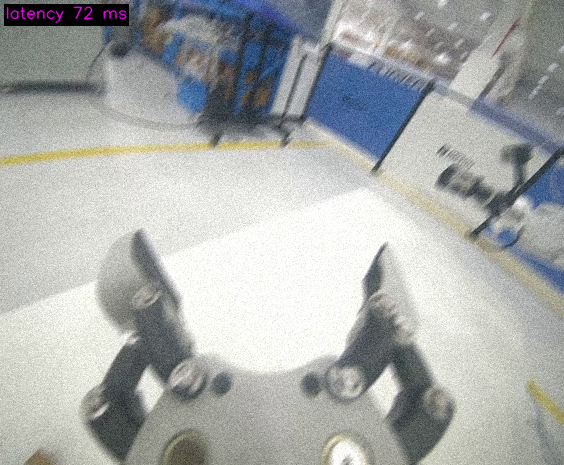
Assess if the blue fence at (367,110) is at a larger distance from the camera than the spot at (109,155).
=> yes
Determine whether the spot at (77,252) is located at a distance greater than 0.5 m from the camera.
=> yes
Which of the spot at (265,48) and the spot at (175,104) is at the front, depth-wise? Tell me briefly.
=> I'd say the spot at (265,48).
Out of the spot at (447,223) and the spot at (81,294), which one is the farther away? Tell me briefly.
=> I think the spot at (447,223).
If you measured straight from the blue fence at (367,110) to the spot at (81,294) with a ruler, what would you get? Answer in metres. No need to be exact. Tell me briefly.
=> I get 3.5 m.
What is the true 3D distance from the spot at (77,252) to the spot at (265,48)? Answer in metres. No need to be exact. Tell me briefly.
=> I get 2.3 m.
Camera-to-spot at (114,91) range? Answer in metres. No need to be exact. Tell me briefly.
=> Depth: 2.2 m.
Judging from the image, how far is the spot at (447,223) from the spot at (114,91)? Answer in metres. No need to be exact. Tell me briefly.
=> Close to 4.2 m.
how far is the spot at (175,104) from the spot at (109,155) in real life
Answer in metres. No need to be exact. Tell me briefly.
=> It comes to 1.5 m.
